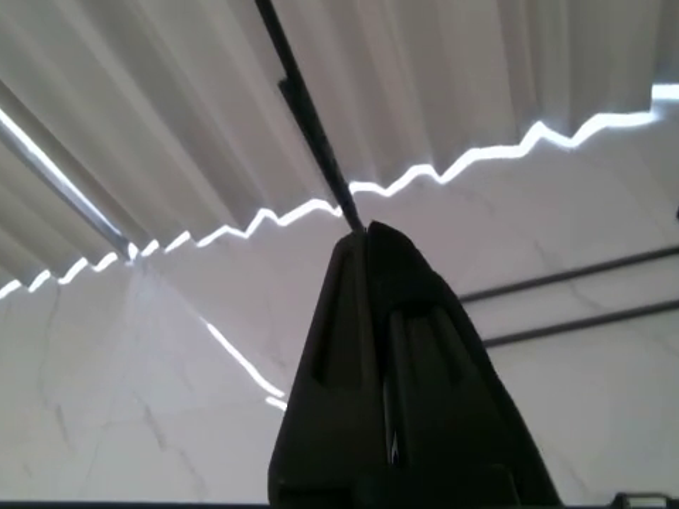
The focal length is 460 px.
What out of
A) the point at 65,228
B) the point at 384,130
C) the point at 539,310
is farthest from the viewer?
the point at 65,228

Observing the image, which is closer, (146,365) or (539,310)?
(539,310)

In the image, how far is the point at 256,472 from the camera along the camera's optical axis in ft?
3.590

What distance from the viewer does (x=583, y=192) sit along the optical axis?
4.255ft

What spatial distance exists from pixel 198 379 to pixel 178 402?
8.2cm

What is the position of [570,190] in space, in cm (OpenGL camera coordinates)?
(65.3, 18.2, -131.5)

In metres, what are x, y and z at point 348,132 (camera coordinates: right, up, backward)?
(0.026, 0.361, -1.366)

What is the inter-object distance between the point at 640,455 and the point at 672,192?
2.308 ft

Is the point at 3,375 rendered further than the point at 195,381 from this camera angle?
Yes

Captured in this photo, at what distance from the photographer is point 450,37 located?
1169 mm

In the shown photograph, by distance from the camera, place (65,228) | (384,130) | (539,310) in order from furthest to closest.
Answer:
(65,228) > (384,130) > (539,310)

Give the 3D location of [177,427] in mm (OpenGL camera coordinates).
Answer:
(-451, -482, -1264)

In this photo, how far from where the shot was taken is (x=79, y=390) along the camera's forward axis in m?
1.468

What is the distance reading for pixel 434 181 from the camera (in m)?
1.491

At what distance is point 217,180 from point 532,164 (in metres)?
0.977

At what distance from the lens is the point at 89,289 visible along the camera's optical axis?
1751mm

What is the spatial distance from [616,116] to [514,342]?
793mm

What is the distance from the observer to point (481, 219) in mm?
1358

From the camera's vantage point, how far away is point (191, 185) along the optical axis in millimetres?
1458

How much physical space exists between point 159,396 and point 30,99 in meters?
0.911

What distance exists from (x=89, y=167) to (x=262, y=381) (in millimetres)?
849

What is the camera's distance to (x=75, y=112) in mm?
1256

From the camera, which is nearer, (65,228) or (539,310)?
(539,310)
